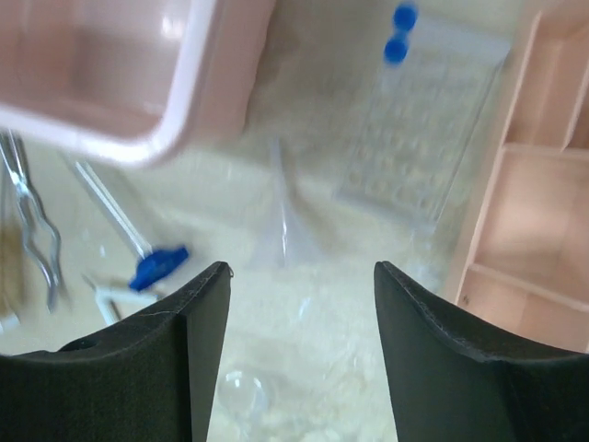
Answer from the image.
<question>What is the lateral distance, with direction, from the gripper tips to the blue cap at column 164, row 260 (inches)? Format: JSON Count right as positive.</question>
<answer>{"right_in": -4}</answer>
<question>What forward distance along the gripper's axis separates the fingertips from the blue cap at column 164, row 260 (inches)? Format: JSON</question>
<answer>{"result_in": 4}</answer>
